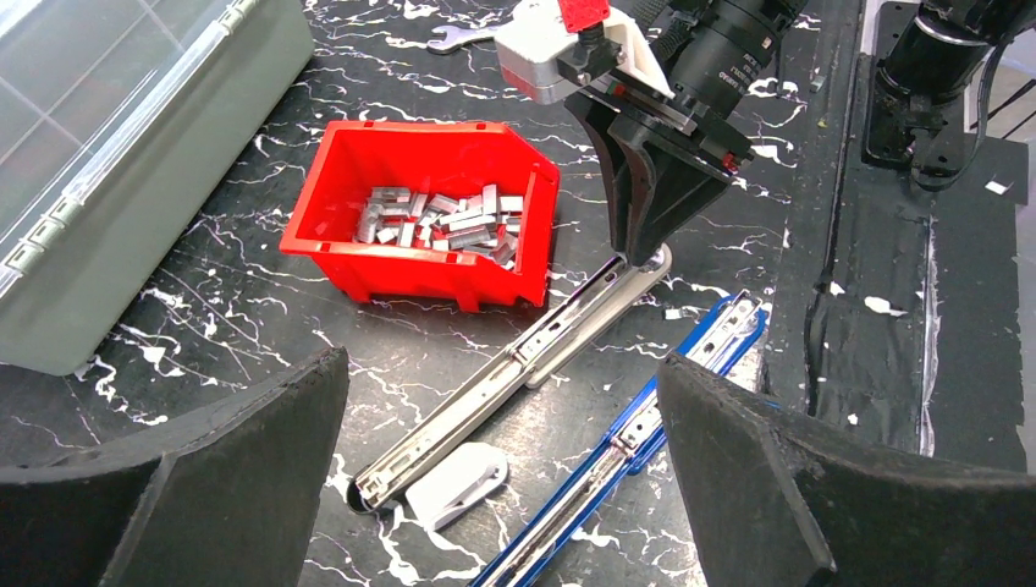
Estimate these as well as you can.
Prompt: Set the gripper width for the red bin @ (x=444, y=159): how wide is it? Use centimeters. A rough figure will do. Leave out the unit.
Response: 13

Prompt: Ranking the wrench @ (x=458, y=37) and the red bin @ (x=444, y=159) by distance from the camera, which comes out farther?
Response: wrench

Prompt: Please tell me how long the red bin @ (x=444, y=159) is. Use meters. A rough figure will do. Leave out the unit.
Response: 0.19

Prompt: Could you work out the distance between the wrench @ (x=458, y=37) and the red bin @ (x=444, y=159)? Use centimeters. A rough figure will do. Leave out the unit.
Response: 21

